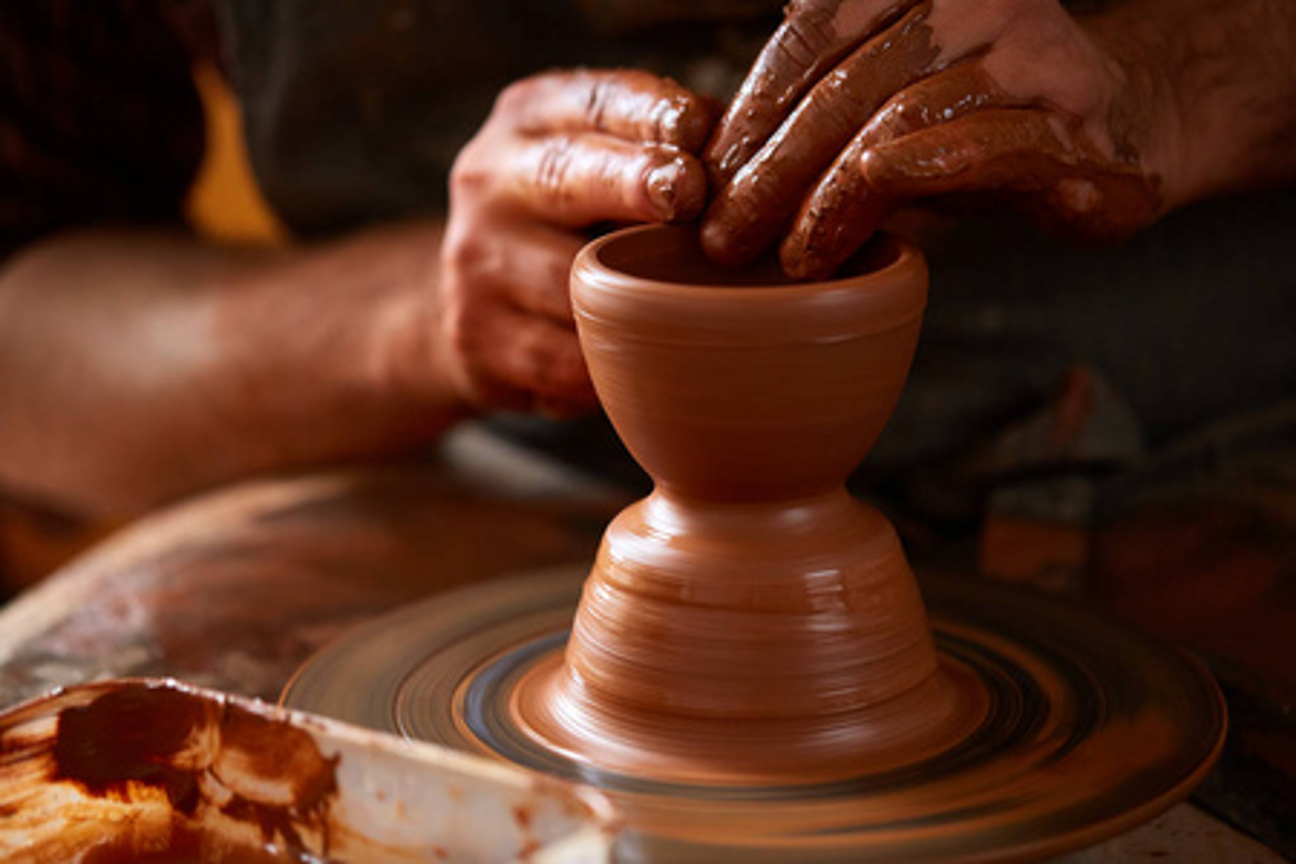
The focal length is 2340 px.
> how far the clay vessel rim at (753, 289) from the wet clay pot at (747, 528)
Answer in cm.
about 7.0 cm
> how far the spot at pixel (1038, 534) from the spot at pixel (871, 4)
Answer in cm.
about 24.9 cm
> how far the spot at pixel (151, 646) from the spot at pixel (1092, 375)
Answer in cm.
about 35.5 cm
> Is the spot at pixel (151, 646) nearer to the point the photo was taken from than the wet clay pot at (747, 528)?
nope
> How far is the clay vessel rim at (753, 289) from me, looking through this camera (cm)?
about 61.7 cm
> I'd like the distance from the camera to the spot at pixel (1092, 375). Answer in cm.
about 87.0 cm
